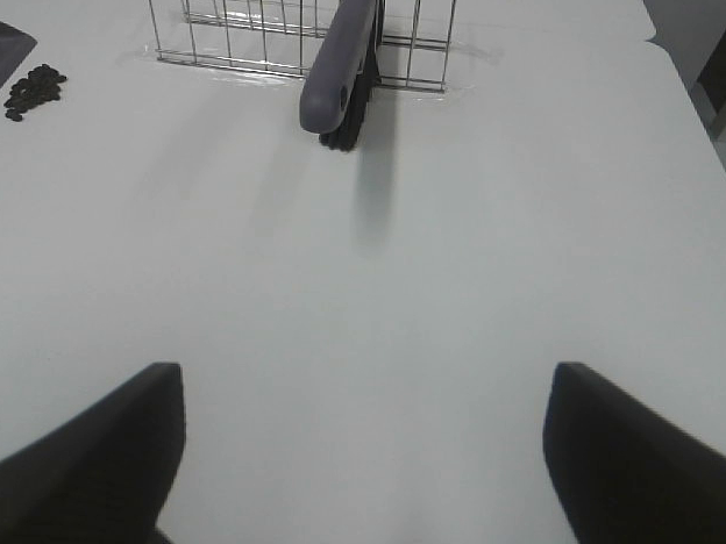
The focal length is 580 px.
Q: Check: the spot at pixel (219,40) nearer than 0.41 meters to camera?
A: No
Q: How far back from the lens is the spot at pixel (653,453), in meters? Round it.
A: 0.08 meters from the camera.
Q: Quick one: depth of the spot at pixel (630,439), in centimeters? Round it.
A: The spot at pixel (630,439) sits about 9 centimeters away.
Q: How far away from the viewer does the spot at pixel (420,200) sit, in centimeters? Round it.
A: I'd say 48 centimeters.
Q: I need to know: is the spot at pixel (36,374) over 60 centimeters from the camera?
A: No
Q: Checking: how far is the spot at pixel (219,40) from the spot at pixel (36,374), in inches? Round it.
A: My estimate is 16 inches.
